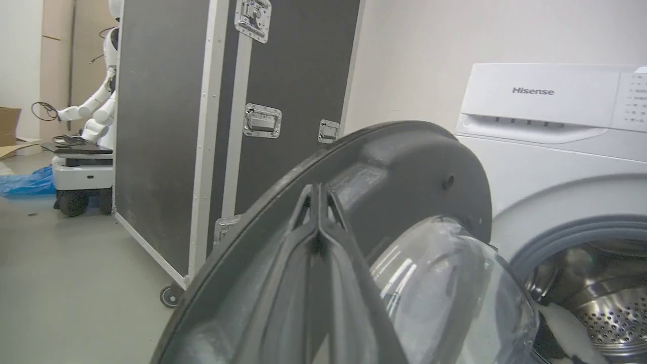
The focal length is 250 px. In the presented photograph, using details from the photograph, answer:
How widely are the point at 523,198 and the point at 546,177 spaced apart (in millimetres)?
45

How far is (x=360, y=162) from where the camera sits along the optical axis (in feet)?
0.559

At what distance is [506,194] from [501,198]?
0.033ft

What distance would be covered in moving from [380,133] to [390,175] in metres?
0.035

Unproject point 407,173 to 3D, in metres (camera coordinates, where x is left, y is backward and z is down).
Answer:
(-0.063, -0.181, -0.002)

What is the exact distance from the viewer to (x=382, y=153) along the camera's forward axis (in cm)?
17.0

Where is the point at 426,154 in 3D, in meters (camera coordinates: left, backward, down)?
(-0.083, -0.193, -0.017)

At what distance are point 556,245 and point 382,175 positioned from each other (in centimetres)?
39.6

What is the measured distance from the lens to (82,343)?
71.6 cm

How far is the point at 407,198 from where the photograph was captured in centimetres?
18.8

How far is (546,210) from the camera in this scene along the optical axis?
0.378 meters

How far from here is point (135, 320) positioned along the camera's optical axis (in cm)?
84.1

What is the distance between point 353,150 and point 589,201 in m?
0.421

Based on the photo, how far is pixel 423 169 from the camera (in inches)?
7.63

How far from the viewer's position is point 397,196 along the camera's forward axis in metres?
0.178

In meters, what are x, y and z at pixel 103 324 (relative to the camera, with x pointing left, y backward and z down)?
(0.740, -0.799, 0.508)

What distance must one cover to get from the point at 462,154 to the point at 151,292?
1.241 meters

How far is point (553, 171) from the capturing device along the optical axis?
356mm
